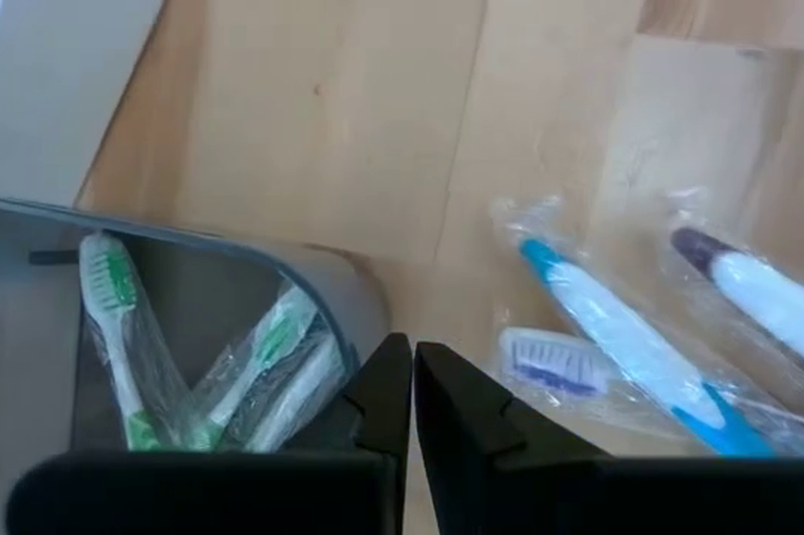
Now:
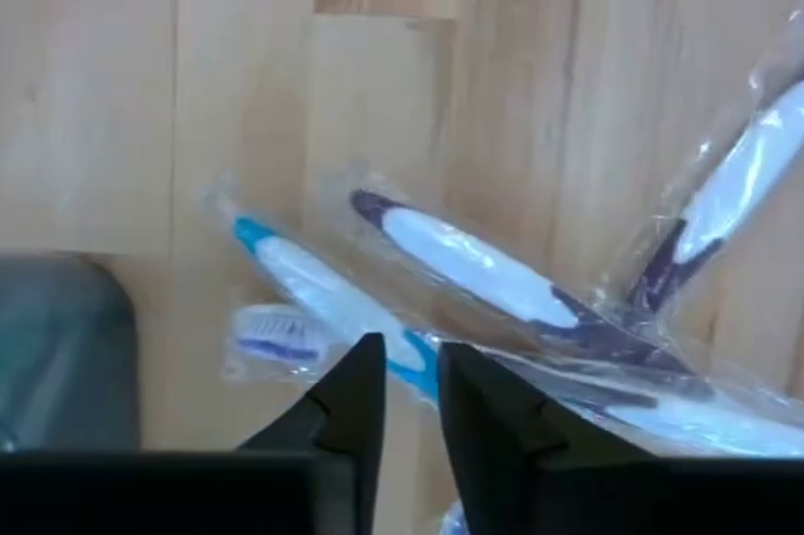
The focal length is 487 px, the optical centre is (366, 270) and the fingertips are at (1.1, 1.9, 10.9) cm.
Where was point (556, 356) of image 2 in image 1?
out of view
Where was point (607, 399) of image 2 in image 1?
out of view
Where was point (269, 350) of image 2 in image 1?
[539, 378]
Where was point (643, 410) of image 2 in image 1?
out of view
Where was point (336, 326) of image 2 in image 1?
[622, 365]
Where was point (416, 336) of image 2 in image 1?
[715, 390]
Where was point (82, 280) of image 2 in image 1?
[342, 276]
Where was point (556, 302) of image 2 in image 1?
out of view
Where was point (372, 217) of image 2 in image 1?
[696, 259]
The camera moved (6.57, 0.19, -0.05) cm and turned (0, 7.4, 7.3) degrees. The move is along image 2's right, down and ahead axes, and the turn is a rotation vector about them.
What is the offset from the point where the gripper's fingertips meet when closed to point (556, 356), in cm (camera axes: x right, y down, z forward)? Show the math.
Match in image 1: out of view, so can't triangulate
Depth ≈ 13.9 cm
Right of the camera = (x - centre x) · depth / focal length = (556 - 366) · 13.9 / 487 = 5.4 cm
Down from the camera = (y - centre y) · depth / focal length = (356 - 270) · 13.9 / 487 = 2.5 cm
From the fingertips = (right, down, depth) - fingertips = (5.4, 2.5, 13.9) - (1.1, 1.9, 10.9) = (4.3, 0.6, 3.0) cm
Would closing now pinch that exact spot? no
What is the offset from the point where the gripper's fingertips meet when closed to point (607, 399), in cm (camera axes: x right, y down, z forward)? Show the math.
Match in image 1: out of view, so can't triangulate
Depth ≈ 13.7 cm
Right of the camera = (x - centre x) · depth / focal length = (607 - 366) · 13.7 / 487 = 6.8 cm
Down from the camera = (y - centre y) · depth / focal length = (399 - 270) · 13.7 / 487 = 3.6 cm
From the fingertips = (right, down, depth) - fingertips = (6.8, 3.6, 13.7) - (1.1, 1.9, 10.9) = (5.7, 1.7, 2.8) cm
Would closing now pinch that exact spot? no
